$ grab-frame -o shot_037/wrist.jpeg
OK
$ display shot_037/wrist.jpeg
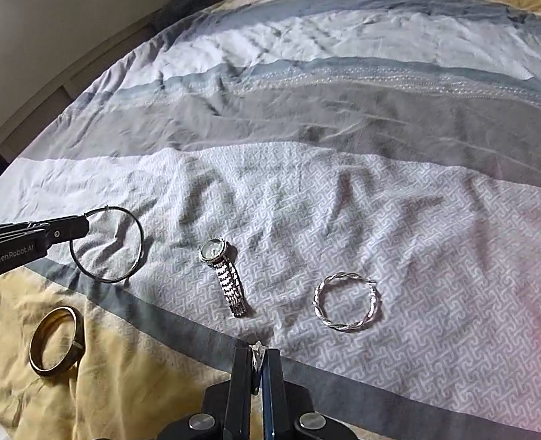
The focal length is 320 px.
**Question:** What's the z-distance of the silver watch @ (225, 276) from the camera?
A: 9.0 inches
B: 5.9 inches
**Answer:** A

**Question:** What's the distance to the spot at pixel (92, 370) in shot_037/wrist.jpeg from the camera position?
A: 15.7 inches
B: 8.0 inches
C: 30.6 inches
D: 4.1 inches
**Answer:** B

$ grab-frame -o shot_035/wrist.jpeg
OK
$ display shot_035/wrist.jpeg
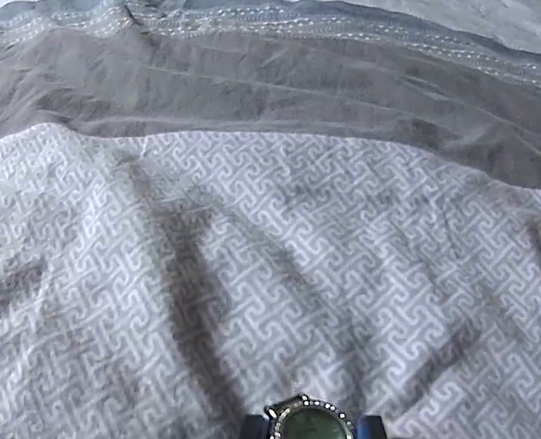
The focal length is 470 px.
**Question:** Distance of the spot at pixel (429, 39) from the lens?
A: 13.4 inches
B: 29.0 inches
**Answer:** A

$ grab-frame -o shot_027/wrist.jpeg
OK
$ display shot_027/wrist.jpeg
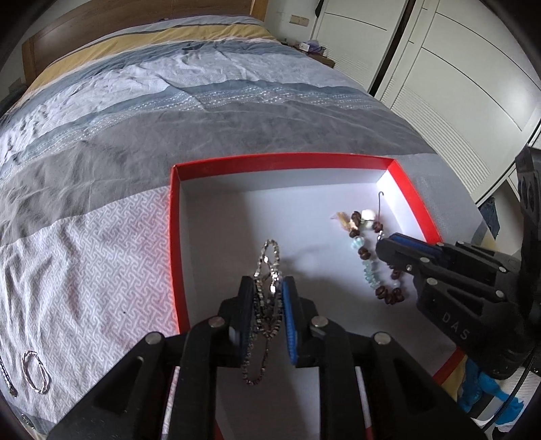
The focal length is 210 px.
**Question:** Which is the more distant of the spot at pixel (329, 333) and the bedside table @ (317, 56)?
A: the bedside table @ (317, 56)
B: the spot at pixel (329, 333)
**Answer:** A

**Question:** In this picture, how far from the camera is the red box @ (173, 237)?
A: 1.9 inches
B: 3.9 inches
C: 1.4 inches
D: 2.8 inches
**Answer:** B

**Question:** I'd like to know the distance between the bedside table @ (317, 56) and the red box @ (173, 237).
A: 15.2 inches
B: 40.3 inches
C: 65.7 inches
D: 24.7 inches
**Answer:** C

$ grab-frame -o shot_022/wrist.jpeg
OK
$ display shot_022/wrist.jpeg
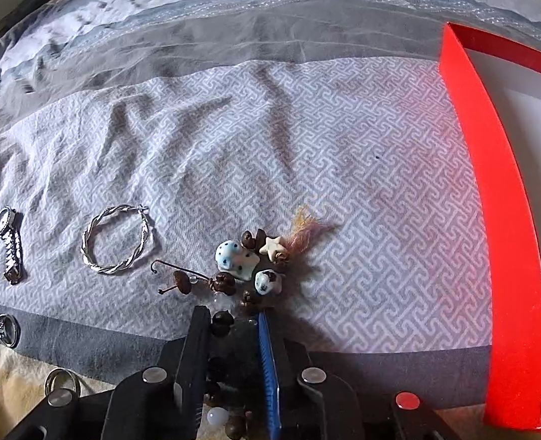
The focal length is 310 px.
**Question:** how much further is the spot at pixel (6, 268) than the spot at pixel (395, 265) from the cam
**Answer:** 0.8 inches

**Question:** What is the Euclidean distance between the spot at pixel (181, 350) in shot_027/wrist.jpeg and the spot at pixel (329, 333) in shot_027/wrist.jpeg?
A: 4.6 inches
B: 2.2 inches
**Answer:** B

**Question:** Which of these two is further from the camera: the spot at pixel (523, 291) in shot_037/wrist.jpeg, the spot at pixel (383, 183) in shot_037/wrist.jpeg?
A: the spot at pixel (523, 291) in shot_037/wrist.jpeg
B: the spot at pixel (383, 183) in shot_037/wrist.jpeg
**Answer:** B

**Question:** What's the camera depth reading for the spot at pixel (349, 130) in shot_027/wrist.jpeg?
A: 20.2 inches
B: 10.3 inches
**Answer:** B

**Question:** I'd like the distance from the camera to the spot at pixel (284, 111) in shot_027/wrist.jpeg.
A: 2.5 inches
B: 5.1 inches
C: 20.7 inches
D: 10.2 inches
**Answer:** D

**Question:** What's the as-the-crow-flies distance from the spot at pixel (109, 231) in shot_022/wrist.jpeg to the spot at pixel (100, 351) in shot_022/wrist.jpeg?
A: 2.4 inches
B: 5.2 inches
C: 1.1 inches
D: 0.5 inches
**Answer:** A

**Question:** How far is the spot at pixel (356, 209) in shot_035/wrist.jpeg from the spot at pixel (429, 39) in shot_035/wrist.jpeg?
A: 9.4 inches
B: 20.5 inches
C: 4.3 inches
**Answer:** A

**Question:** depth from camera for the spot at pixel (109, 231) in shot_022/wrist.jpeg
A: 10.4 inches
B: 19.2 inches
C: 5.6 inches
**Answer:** C

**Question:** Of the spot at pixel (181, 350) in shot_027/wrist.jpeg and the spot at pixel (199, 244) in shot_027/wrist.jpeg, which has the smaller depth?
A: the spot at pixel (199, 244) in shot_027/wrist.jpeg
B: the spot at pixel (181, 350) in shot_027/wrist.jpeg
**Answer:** B

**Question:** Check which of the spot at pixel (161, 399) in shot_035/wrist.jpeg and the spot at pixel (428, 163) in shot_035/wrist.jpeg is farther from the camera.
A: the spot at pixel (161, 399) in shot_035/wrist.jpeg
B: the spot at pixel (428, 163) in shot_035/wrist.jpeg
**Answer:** B

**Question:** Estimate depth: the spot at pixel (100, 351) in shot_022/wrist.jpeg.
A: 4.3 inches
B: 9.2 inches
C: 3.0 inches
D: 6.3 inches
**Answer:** A

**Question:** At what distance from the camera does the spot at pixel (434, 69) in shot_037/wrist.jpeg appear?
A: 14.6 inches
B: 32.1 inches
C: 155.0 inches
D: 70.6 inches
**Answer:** A

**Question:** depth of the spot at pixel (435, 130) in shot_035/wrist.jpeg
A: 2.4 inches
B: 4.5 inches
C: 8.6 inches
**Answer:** C

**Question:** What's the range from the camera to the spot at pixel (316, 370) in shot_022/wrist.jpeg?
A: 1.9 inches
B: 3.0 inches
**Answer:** B

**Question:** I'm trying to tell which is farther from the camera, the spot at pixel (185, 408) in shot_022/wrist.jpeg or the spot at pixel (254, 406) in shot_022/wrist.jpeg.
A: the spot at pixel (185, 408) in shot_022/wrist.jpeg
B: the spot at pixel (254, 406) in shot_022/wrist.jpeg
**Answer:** B

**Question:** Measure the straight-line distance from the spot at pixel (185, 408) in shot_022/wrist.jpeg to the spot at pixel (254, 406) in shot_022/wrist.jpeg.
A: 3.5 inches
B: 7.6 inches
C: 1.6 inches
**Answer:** C

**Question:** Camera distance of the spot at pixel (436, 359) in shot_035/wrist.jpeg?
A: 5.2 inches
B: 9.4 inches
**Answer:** A

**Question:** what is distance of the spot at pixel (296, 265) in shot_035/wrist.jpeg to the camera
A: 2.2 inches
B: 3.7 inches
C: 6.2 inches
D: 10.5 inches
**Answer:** C

